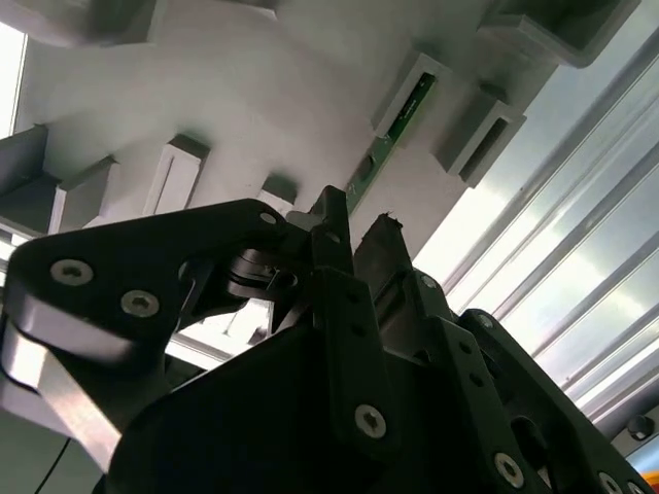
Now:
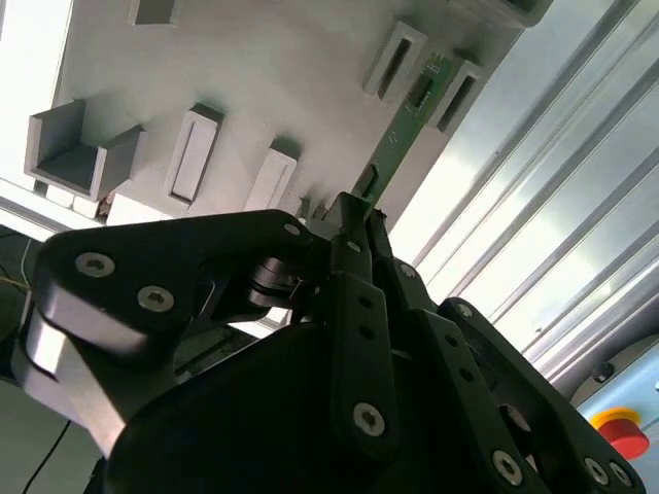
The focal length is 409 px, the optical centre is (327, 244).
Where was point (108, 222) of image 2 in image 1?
hidden
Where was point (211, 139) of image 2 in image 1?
[194, 176]
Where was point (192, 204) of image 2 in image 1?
hidden
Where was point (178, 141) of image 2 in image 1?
[155, 182]
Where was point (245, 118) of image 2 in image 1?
[232, 155]
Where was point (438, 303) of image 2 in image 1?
hidden
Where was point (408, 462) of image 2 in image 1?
on the gripper
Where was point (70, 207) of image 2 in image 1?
hidden
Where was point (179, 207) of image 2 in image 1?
hidden
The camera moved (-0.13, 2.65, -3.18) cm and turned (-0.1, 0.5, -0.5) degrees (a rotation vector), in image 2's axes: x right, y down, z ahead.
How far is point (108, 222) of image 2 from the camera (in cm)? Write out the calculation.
Match in image 1: hidden, so can't triangulate
Depth ≈ 27.3 cm
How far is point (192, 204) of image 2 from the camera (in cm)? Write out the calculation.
Match in image 1: hidden, so can't triangulate
Depth ≈ 25.3 cm
